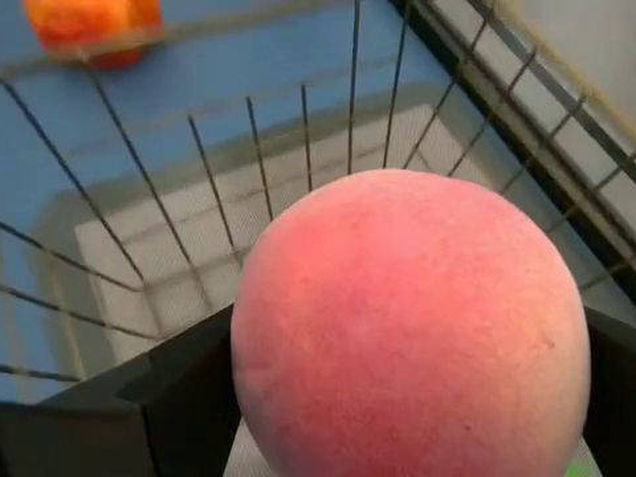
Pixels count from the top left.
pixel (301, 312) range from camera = 7.2 cm
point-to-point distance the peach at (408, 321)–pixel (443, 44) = 30.4 cm
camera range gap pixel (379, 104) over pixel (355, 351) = 23.3 cm
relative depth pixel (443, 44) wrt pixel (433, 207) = 23.8 cm
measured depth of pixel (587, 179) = 27.2 cm
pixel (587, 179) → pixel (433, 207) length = 25.6 cm
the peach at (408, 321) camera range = 6.8 cm
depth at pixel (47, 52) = 30.3 cm
